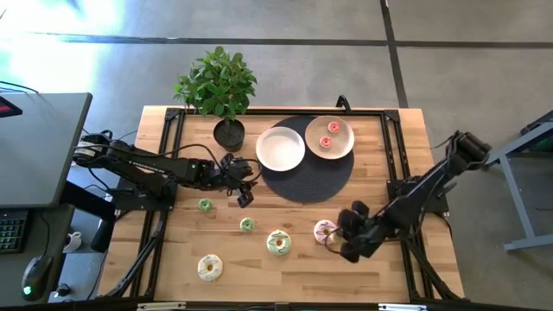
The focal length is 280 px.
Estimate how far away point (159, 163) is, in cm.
71.0
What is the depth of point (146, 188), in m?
0.880
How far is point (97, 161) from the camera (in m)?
0.665
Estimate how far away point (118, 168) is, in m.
0.771
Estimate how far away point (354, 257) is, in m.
0.789
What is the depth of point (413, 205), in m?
0.687
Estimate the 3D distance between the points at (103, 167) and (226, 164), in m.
0.341
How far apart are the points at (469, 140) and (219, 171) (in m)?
0.642
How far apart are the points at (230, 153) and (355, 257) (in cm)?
49.4
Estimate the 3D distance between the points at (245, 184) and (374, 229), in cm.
39.5
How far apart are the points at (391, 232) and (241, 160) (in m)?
0.457
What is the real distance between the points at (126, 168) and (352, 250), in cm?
69.7
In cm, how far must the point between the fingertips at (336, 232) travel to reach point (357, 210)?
11.3
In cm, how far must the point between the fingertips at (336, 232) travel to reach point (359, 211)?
11.5
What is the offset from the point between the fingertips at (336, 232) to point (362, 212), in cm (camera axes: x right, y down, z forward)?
7.1, -7.8, -4.7
